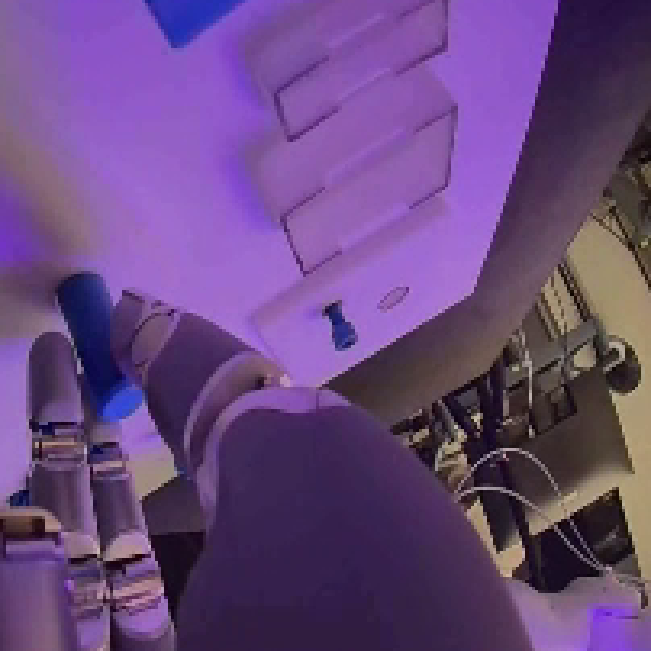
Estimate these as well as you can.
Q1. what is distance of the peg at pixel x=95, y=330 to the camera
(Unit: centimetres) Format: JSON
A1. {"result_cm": 11.6}

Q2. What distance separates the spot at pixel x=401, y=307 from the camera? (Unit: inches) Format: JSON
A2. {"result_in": 12.4}

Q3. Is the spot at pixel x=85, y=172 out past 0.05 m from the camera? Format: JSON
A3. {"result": true}

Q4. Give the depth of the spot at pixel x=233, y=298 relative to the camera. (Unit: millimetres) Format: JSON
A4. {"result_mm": 203}

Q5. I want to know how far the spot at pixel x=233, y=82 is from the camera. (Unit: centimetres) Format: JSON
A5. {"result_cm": 12.0}

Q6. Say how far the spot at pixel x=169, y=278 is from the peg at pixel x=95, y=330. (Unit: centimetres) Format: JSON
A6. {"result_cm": 5.3}

